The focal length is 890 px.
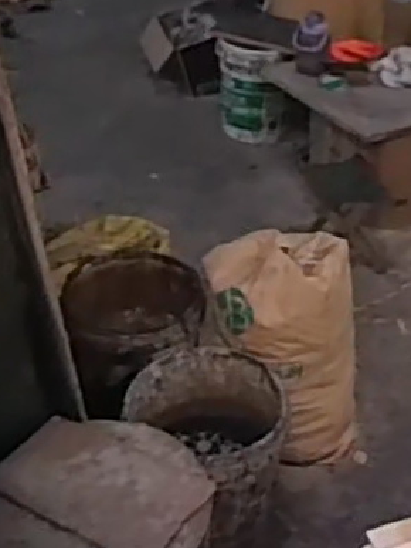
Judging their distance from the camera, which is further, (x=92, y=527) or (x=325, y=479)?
(x=325, y=479)

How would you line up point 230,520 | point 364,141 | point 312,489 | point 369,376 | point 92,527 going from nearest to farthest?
1. point 92,527
2. point 230,520
3. point 312,489
4. point 369,376
5. point 364,141

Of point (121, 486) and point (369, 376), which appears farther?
point (369, 376)

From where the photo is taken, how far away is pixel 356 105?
270.6 cm

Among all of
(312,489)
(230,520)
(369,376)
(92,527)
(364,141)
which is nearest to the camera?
(92,527)

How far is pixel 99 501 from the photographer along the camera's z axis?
1350 mm

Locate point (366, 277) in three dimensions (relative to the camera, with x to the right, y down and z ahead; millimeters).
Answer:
(462, 10, 2532)

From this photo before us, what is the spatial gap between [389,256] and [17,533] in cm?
170.8

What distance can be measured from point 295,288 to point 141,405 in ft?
1.258

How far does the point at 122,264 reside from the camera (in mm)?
2027

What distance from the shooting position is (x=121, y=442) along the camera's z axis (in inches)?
57.77

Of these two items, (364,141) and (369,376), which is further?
(364,141)

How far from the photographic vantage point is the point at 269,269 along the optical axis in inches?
71.15

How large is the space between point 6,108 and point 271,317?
79.8cm

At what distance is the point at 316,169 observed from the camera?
2.639 meters

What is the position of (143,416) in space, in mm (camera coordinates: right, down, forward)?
(-122, 285, 1793)

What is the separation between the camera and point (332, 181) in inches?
102.83

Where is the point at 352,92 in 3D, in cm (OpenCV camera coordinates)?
(45.4, -55.9, 275.0)

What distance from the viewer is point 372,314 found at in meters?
2.446

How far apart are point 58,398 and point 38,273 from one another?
23.7cm

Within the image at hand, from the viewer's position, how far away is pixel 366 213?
2.686 metres

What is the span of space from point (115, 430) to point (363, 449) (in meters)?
0.766

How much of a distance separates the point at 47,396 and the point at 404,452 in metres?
0.928
